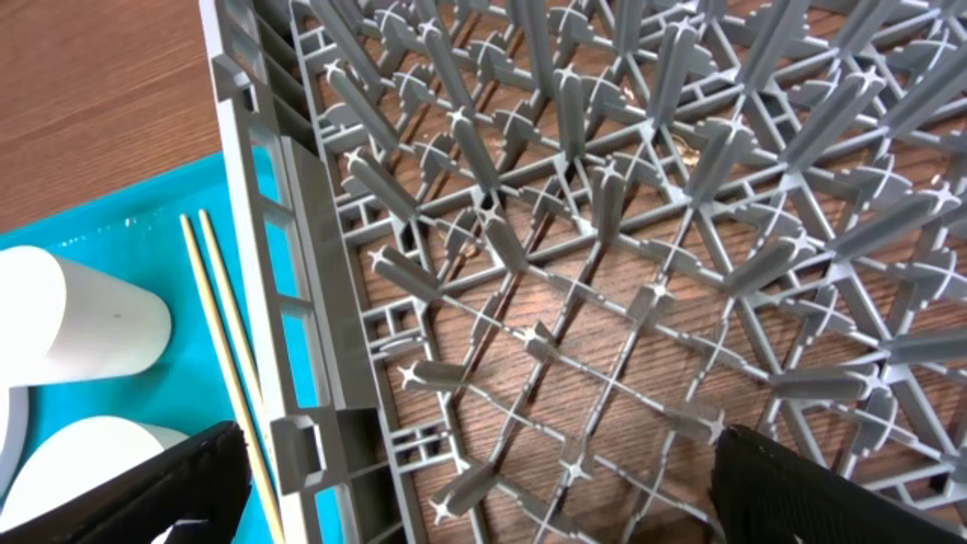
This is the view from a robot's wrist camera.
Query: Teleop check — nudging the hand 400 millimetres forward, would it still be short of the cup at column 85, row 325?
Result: no
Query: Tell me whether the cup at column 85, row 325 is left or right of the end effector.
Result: left
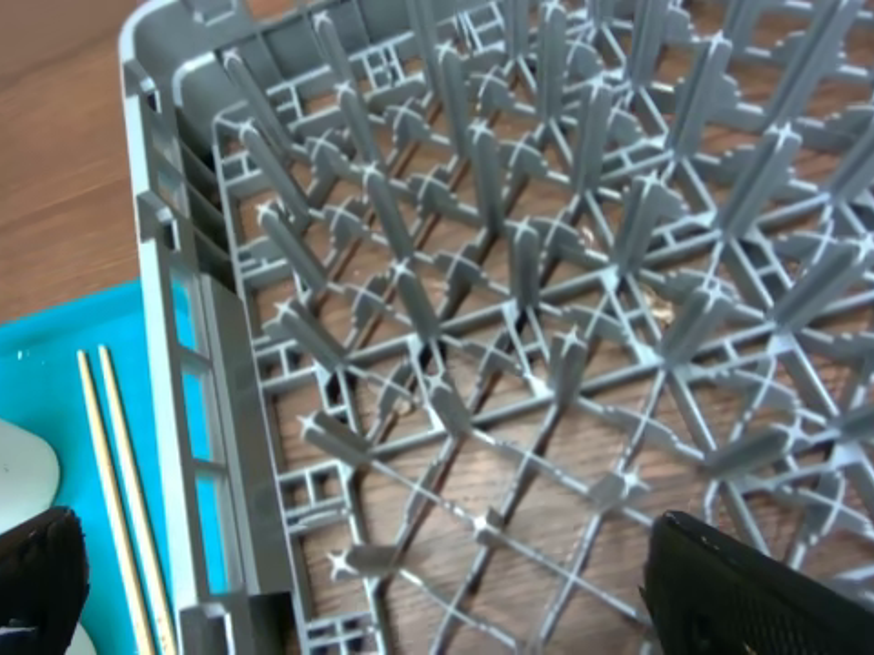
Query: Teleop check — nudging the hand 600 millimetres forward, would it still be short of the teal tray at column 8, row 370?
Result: no
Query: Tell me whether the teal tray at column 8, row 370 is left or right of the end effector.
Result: left
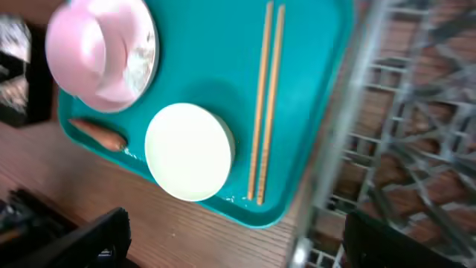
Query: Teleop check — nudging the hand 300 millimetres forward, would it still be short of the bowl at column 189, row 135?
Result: no
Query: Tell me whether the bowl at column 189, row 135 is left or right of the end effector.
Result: left
